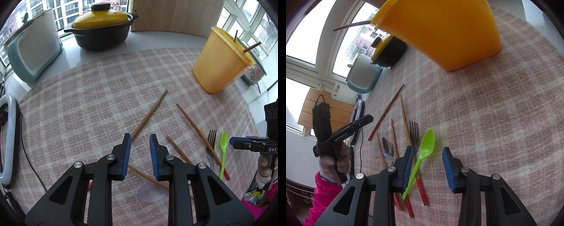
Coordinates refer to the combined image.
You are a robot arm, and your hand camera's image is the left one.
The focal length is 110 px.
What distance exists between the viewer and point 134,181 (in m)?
0.130

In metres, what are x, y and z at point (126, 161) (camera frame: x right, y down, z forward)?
(-0.011, 0.042, 0.079)

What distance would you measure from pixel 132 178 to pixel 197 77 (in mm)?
259

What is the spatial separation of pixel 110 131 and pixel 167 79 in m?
0.157

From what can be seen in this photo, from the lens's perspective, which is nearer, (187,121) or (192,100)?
(187,121)

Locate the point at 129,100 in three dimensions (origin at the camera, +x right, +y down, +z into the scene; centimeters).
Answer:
(-1.7, -1.5, 18.3)

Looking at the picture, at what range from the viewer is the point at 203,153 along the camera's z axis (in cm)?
16.2

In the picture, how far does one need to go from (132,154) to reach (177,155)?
72 mm

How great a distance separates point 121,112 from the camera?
17.2 cm

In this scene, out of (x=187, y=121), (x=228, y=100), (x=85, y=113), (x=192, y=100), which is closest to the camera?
(x=85, y=113)

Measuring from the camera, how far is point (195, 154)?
160 mm

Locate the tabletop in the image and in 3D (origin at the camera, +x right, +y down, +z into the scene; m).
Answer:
[86,90], at (-0.097, -0.036, 0.179)

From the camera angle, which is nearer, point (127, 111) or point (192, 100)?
point (127, 111)

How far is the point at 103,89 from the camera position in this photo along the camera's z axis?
185mm

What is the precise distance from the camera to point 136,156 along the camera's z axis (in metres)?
0.147

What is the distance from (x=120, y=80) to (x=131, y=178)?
17.2 centimetres

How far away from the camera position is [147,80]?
0.683 feet

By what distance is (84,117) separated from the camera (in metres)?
0.159
